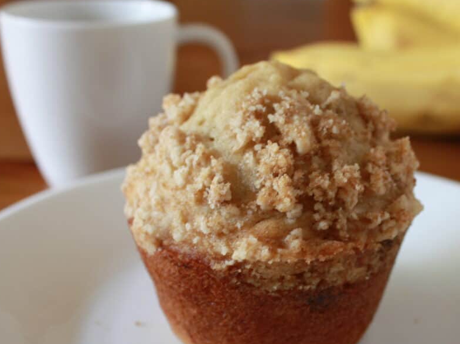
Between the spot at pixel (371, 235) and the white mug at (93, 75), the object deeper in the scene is the white mug at (93, 75).
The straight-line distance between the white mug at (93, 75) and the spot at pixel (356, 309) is 0.15 m.
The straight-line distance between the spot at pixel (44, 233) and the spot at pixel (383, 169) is 0.12 m.
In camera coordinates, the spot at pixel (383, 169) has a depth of 0.31 m.
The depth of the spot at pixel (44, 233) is 0.35 m.
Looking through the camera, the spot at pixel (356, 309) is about 0.32 m away.
